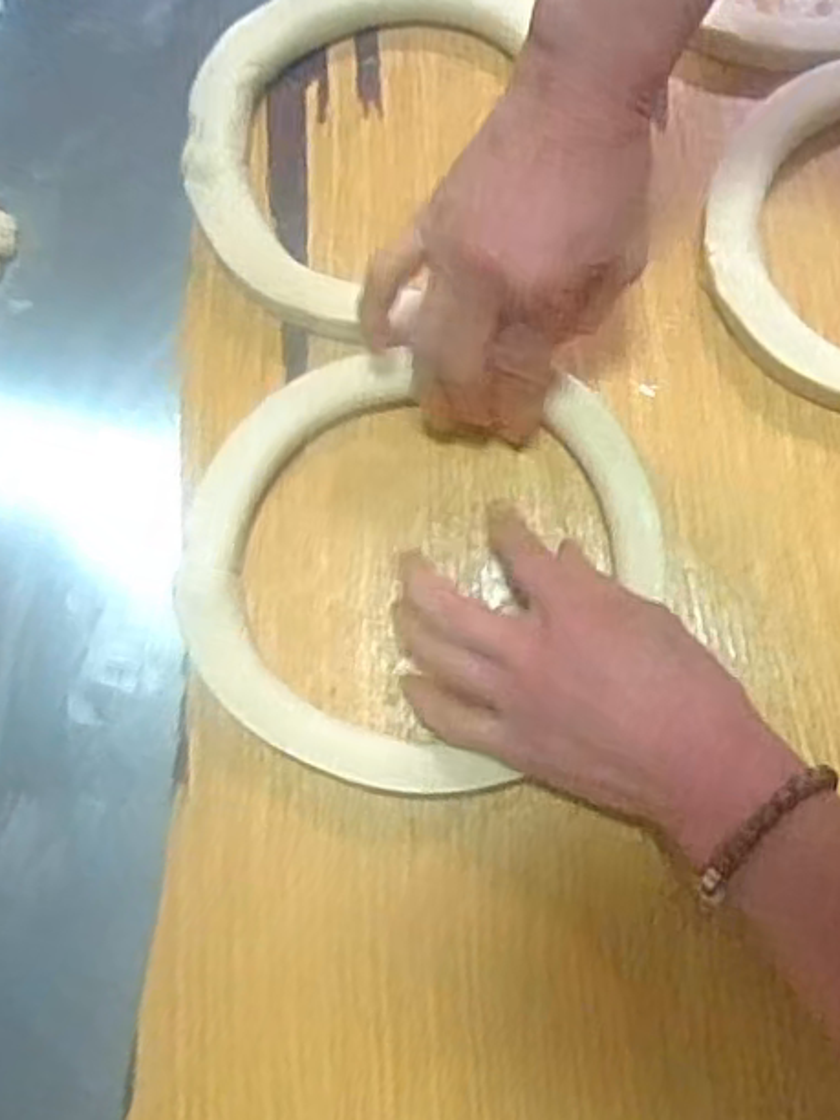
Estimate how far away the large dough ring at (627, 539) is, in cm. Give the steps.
Edges: (176, 573), (666, 573)
Actual size ≈ 20.7 cm
Apparent size = 666 − 176 = 490 px
Focal length ≈ 1040 px
Depth = focal length × actual size ÷ apparent size = 1040 × 20.7 ÷ 490 = 43.9 cm
